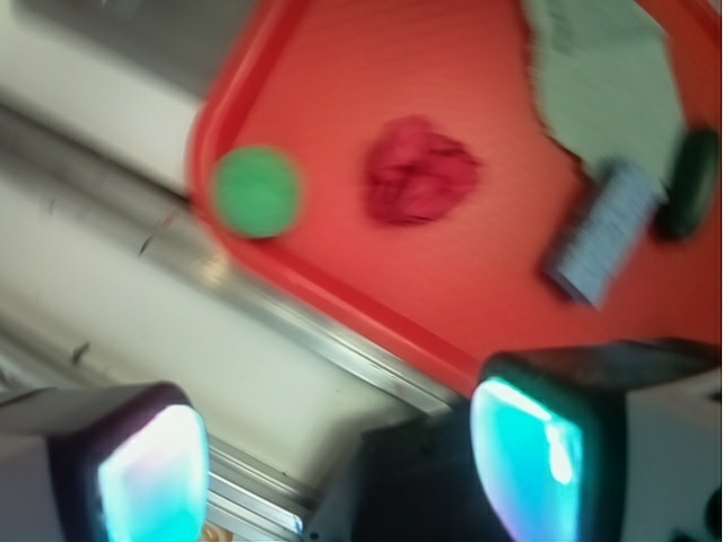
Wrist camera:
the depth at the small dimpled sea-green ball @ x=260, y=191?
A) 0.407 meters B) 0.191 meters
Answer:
B) 0.191 meters
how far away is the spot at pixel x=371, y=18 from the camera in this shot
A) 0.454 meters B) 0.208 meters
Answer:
B) 0.208 meters
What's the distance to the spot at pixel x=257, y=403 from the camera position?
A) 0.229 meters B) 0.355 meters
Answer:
A) 0.229 meters
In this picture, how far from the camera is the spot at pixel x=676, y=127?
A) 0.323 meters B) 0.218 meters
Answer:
B) 0.218 meters
